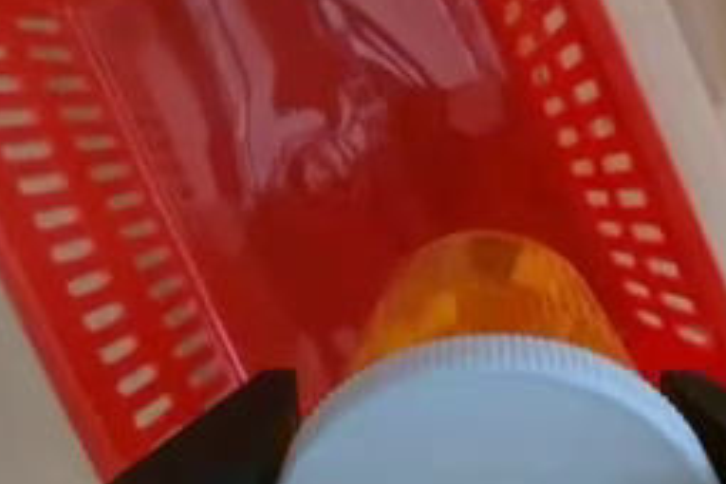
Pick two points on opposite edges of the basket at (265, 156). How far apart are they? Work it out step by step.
Physical size: about 11.2 cm
Endpoints: (3, 277), (599, 4)
Apparent size = sqrt((599 - 3)^2 + (277 - 4)^2) = 656 px
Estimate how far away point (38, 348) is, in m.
0.164
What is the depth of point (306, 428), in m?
0.086
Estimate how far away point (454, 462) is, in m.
0.082
